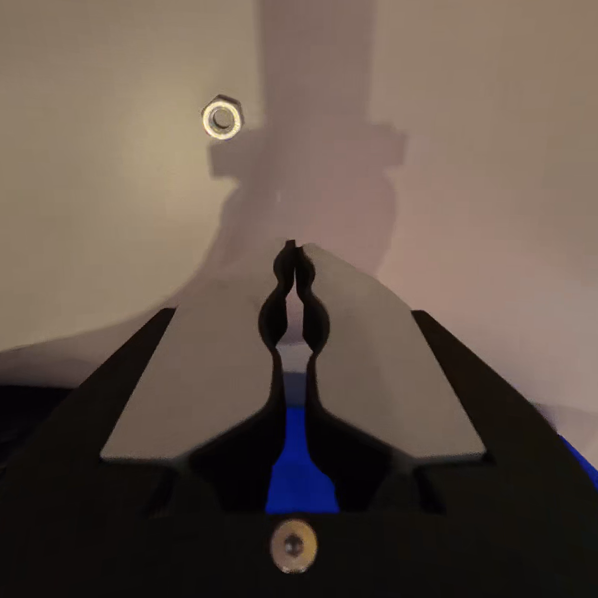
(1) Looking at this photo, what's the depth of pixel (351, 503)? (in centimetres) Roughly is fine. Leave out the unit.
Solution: 21
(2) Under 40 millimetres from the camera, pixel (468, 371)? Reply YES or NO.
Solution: NO
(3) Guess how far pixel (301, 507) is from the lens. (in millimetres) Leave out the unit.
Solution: 211
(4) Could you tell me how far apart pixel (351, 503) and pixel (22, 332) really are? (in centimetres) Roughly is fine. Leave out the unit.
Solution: 20
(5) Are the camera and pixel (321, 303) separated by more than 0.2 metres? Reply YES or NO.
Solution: NO
